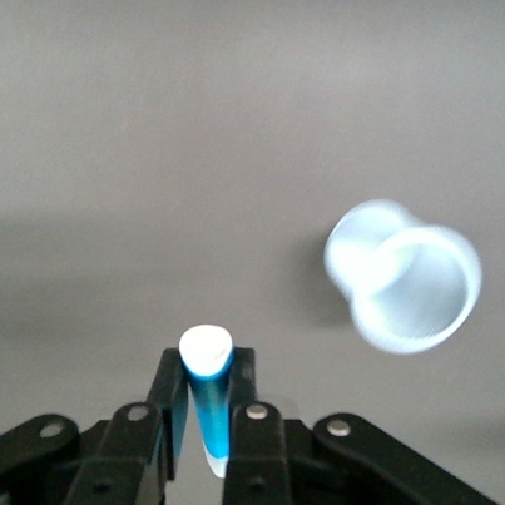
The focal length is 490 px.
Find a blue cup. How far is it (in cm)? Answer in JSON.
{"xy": [402, 275], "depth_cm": 42.9}
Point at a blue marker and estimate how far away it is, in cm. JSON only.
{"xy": [208, 394], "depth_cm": 14.7}
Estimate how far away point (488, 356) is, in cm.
47.0
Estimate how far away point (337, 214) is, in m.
0.427
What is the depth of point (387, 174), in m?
0.423
